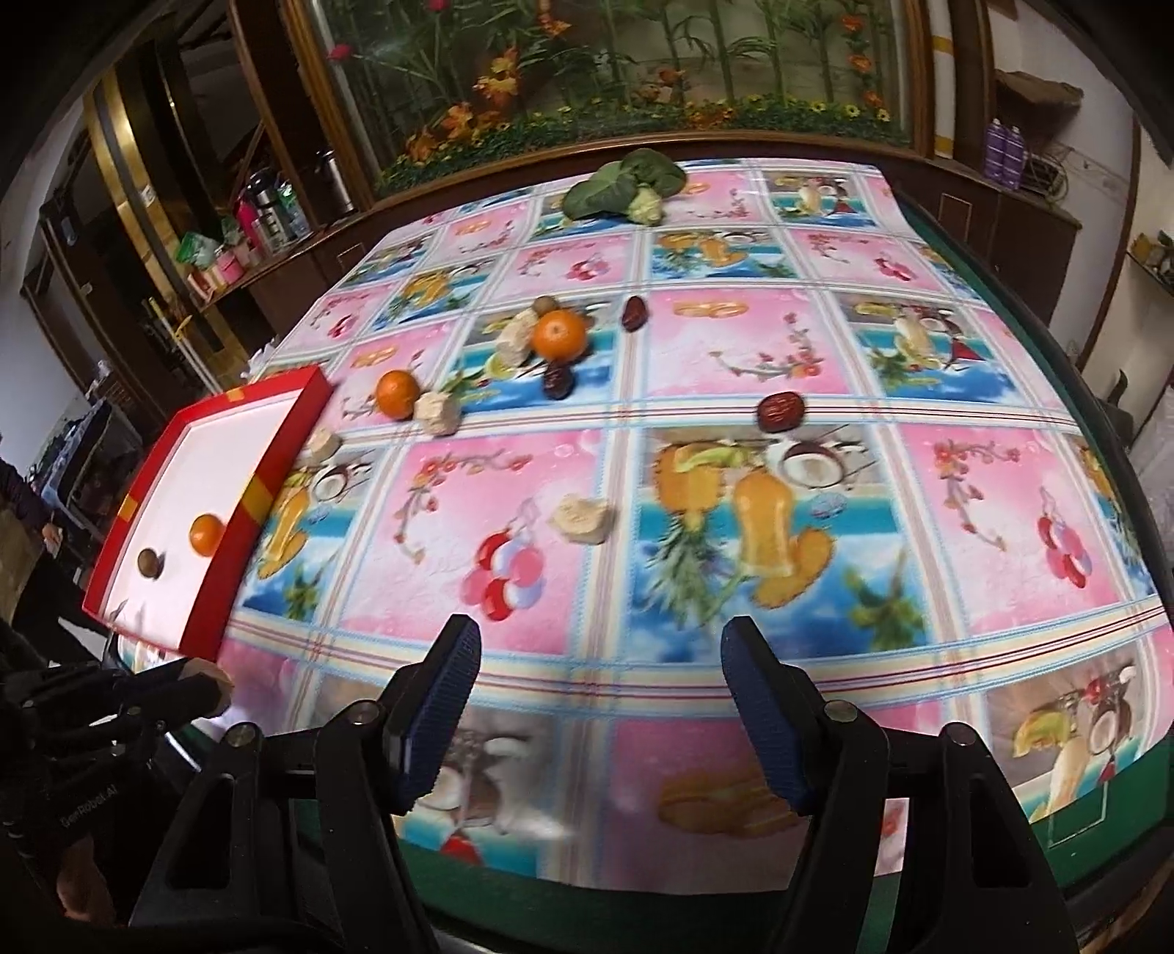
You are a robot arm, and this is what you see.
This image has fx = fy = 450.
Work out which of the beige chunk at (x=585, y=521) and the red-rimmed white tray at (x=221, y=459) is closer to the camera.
beige chunk

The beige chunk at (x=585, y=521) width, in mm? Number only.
27

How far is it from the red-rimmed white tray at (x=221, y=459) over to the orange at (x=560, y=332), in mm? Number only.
340

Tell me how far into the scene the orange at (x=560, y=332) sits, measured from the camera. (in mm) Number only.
266

